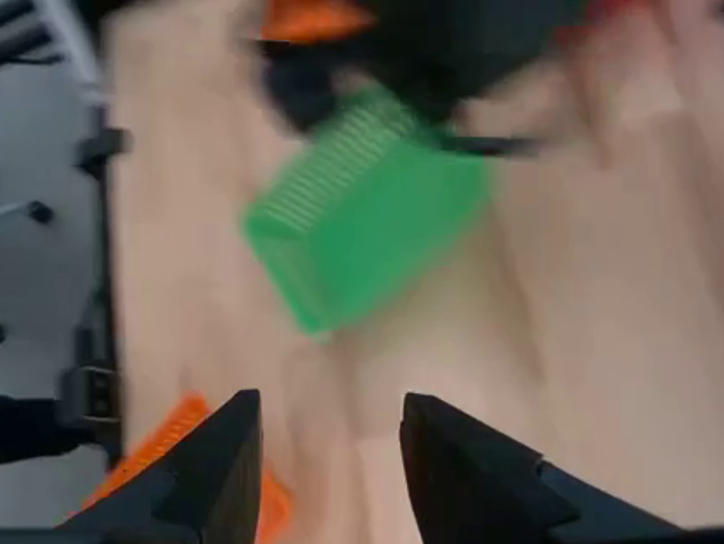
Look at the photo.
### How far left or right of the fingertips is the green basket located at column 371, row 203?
To be in line with the green basket, the fingertips should slide 56 mm right.

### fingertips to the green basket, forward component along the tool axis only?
Moving straight along its axis, the tool tip reaches the level of the green basket after 336 mm.

